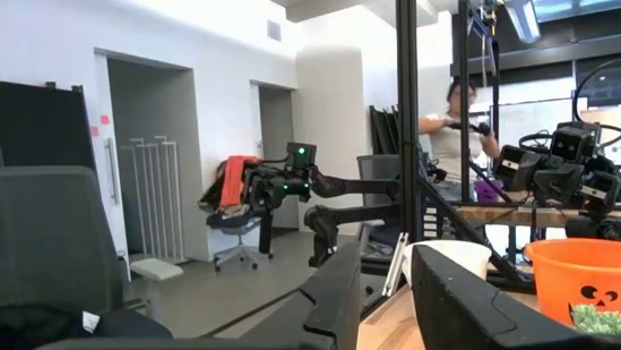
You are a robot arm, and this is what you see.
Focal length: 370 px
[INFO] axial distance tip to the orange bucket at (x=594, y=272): 29 cm.
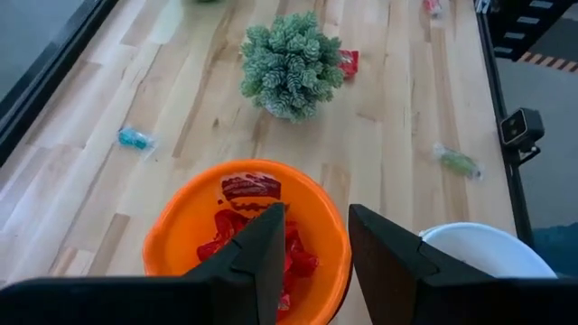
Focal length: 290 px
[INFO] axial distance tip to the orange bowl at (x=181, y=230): 14 cm.
